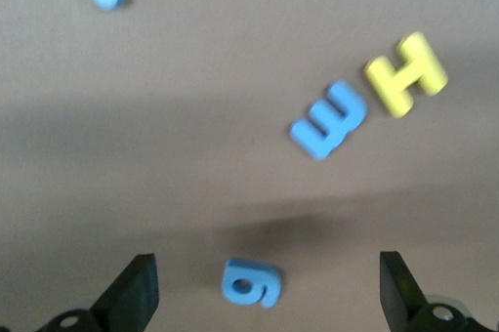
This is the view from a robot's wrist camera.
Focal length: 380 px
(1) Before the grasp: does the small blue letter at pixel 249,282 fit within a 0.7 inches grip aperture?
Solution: no
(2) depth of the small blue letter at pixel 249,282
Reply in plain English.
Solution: The distance between the lens and the small blue letter at pixel 249,282 is 22.2 centimeters.
